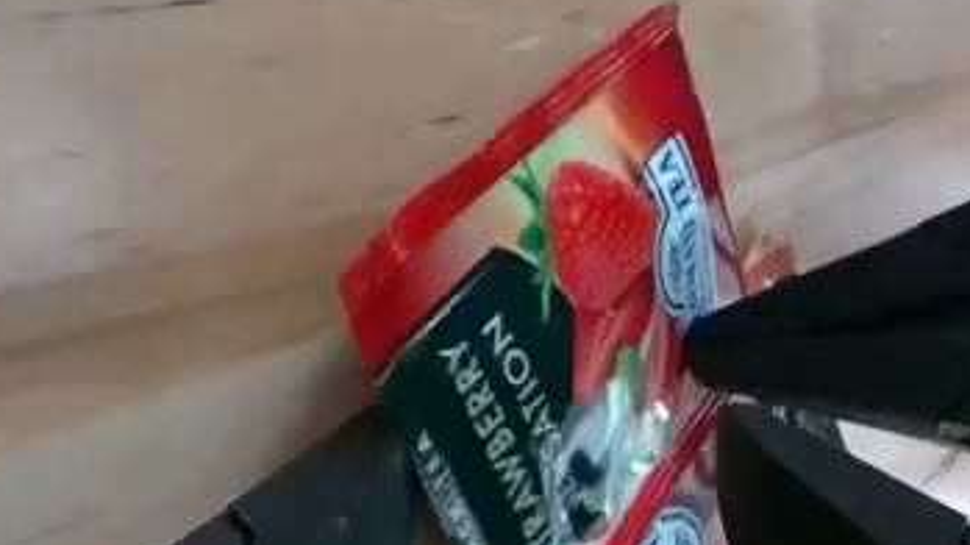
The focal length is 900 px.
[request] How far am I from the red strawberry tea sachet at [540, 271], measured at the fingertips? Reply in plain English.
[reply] Distance from the fingertips to the red strawberry tea sachet at [540, 271]: 2.3 cm.
